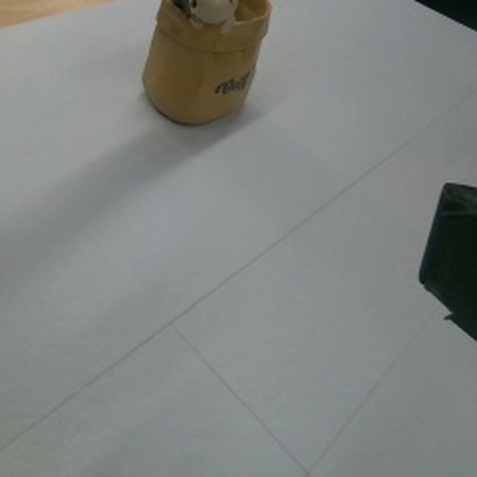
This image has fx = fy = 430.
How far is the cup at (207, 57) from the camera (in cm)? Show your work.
Real size ≈ 7.7 cm
Edge pixels: (152, 44), (256, 70)
Apparent size = sqrt((256 - 152)^2 + (70 - 44)^2) = 107 px
Distance from the camera = focal length * real size / apparent size = 430 * 7.7 / 107 = 30.9 cm
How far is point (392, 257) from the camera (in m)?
0.276
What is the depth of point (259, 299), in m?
0.242
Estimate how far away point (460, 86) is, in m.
0.429
